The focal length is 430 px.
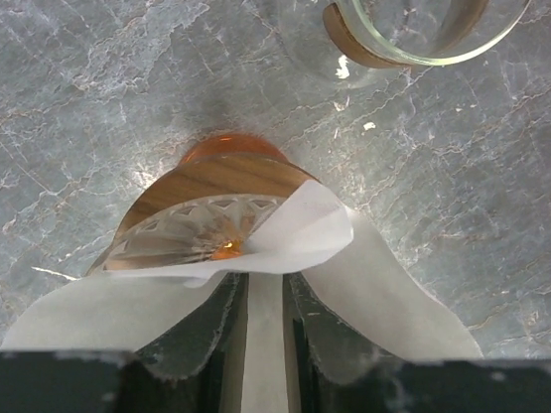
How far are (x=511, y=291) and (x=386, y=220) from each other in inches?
4.98

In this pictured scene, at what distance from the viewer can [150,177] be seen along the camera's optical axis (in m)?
0.29

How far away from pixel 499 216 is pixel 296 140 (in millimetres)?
168

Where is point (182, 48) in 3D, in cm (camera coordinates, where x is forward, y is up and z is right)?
(27.2, 10.0, -5.9)

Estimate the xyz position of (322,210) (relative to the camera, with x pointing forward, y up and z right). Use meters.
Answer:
(0.118, -0.001, 0.013)

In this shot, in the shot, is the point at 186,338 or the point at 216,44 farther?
the point at 216,44

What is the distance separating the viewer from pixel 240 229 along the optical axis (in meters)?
0.12

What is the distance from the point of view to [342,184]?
306mm

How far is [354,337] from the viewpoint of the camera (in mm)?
83

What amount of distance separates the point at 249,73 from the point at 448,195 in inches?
6.60

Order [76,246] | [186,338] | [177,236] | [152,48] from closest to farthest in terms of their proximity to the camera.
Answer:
[186,338], [177,236], [152,48], [76,246]

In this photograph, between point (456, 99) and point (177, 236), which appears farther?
point (456, 99)

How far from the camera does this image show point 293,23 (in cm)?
27.5

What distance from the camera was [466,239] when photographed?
1.077 feet

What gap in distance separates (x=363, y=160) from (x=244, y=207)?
0.20 meters

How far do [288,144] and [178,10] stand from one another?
4.27 inches

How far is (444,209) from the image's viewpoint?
320 millimetres

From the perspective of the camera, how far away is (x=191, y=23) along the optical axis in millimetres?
269

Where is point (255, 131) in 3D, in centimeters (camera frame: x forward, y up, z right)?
(29.0, 5.0, -1.4)

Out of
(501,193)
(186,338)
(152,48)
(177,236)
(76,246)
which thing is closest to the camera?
(186,338)

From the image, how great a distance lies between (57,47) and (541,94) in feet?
1.07

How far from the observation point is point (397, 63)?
0.18m

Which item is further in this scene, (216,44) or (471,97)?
(471,97)
